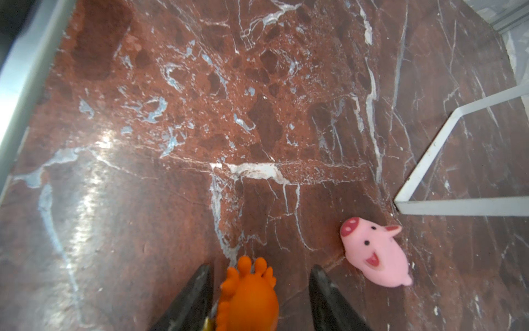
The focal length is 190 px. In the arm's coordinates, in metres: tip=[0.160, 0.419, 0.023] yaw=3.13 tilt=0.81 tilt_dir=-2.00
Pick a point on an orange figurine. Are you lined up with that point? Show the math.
Orange figurine: pixel (248, 298)
Going straight down, the gripper lands at: (255, 273)
Offset right in the picture: about -0.006 m
Offset up in the picture: about -0.007 m
Picture right, in the arm's axes = (cos(yaw), sin(yaw)) = (cos(3.13), sin(3.13)) = (-1.000, 0.012)
Picture up, in the arm's axes = (-sin(yaw), cos(yaw)) = (-0.012, -1.000)
Move = offset right * picture right + offset up * picture up = -0.006 * (-1.000, 0.012) + (-0.007) * (-0.012, -1.000) = (0.006, 0.007) m
Target = tip + move = (0.160, 0.419) + (0.006, 0.007) = (0.166, 0.426) m
Distance to move = sqrt(0.006^2 + 0.007^2) = 0.009 m
Lined up (within 0.02 m)? 0.009 < 0.02, so yes
